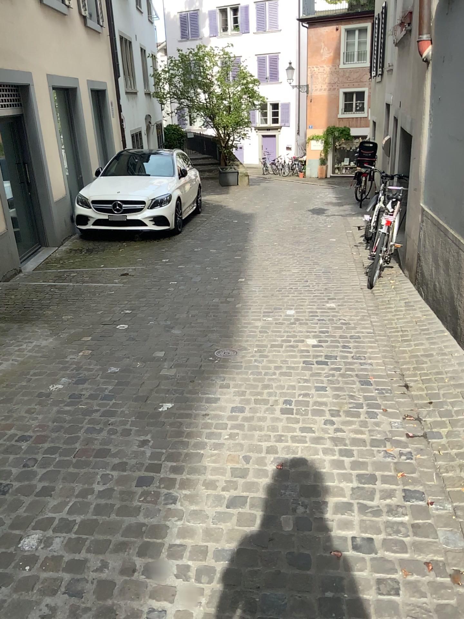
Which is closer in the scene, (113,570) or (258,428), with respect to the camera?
(113,570)

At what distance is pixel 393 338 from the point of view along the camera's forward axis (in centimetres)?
398

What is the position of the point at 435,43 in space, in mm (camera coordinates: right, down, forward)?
(1687, -2142, 4254)

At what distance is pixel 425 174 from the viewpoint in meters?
4.70

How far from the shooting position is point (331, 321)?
4.44m

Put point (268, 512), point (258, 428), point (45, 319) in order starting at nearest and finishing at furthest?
point (268, 512), point (258, 428), point (45, 319)

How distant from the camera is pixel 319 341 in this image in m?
4.04

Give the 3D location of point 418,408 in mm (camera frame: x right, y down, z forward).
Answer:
(1086, 614, 2986)

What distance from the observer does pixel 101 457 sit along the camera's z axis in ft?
8.62

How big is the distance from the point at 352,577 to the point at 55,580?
1098 mm

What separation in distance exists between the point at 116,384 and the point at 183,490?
123 centimetres

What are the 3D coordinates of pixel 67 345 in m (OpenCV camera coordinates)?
(-1.30, 0.34, 4.11)

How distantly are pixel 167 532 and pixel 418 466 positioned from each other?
4.05ft

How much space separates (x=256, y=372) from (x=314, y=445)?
938mm

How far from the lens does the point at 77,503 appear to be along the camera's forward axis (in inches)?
90.6

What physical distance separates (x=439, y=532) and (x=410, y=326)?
2302mm

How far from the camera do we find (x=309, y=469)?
98.3 inches

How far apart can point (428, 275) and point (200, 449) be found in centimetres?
287

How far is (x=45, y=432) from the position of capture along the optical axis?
2867 mm

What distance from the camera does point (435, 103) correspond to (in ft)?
14.4

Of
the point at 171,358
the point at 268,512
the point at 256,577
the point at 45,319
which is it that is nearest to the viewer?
the point at 256,577

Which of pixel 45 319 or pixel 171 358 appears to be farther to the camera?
pixel 45 319
